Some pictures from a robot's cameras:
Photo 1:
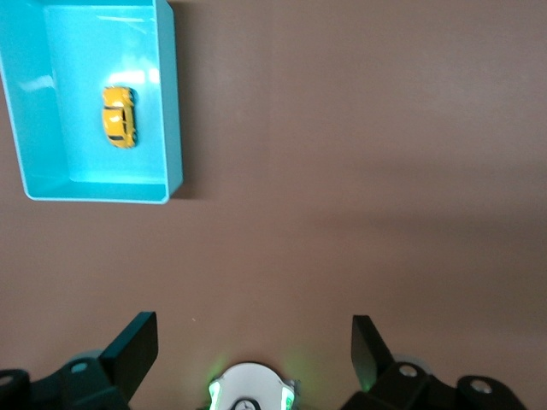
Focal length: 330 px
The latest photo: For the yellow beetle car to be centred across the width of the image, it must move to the right.
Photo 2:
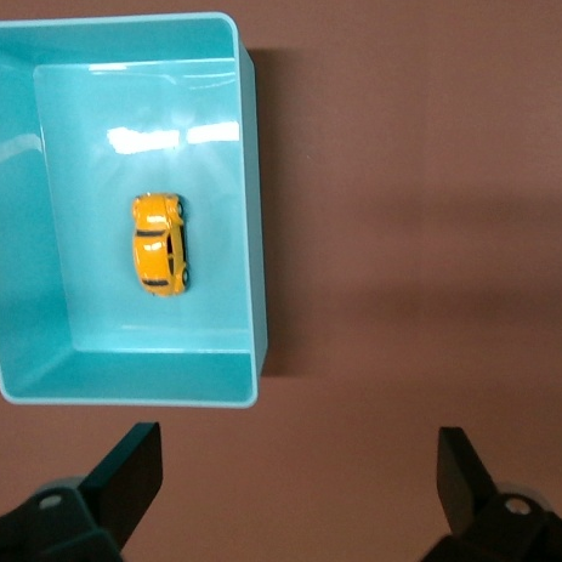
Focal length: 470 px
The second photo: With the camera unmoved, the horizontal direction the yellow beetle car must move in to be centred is right.
